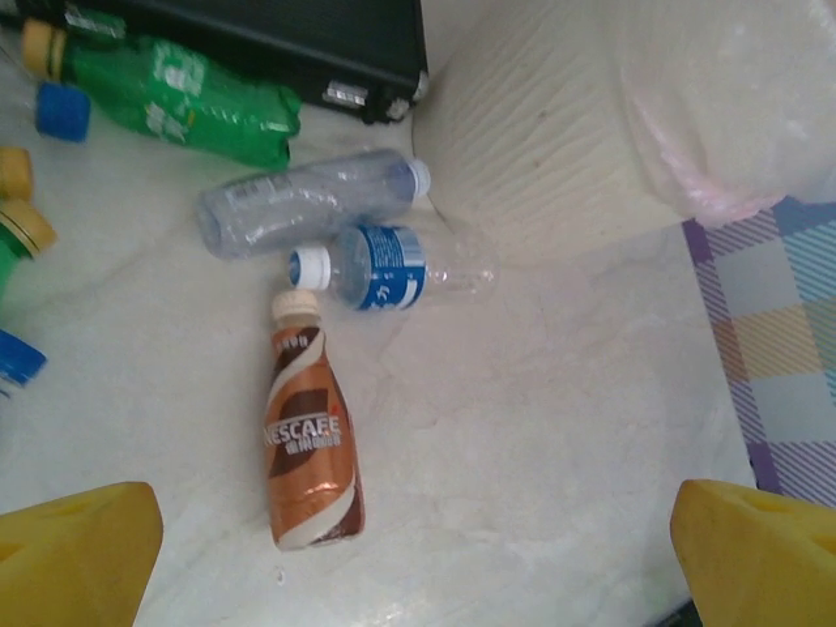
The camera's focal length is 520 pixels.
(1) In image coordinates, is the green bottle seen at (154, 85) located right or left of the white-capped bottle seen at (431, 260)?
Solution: Left
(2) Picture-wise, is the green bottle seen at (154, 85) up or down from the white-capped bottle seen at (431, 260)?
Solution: Up
